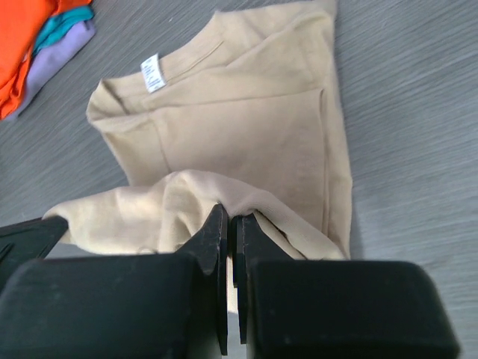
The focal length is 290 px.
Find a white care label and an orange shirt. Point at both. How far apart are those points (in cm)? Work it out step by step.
White care label: at (154, 81), depth ~ 29.9 cm
Orange shirt: at (24, 16), depth ~ 31.4 cm
Gap across the image ~ 16.4 cm
Depth gap = 31.4 - 29.9 = 1.5 cm
Straight-line distance = sqrt(gap across the image**2 + depth gap**2) = sqrt(16.4**2 + 1.5**2) = 16.5 cm
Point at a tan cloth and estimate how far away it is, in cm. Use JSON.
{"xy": [246, 111], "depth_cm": 25.9}
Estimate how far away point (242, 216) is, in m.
0.13
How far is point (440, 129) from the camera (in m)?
0.20
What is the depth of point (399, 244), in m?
0.23
